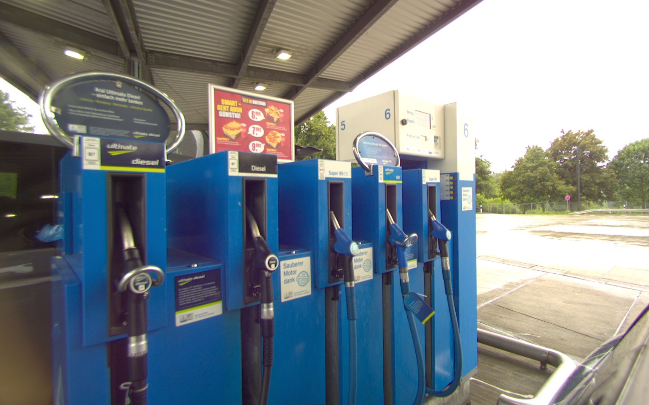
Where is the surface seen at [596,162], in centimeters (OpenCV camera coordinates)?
(3934, -497, 4773)

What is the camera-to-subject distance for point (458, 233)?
1535 centimetres

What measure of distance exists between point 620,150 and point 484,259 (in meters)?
60.7

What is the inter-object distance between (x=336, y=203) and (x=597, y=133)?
205ft

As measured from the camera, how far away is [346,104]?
7.21 feet

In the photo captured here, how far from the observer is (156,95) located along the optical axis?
1044 mm

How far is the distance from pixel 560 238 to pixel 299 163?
1484 cm

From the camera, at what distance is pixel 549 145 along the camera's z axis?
1948 inches

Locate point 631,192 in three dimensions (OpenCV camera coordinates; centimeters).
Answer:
(4506, -90, 4850)

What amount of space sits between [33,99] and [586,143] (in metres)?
60.1

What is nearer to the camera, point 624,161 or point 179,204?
point 179,204

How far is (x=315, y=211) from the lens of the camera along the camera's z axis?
2.14m

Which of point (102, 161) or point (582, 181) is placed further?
point (582, 181)

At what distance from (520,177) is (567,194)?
6.42 meters

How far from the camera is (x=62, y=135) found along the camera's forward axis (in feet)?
6.88

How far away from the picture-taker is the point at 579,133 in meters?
51.6

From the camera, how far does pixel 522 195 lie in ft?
173

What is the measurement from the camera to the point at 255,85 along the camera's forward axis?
1.33 meters

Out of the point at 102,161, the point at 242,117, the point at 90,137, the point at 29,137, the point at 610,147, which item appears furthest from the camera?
the point at 610,147

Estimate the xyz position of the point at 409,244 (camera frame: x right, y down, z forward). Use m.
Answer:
(3.02, 1.51, 11.38)

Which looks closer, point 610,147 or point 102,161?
point 102,161

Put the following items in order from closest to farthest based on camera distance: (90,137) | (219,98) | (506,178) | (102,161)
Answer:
(219,98) < (102,161) < (90,137) < (506,178)

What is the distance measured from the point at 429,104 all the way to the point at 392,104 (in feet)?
0.65
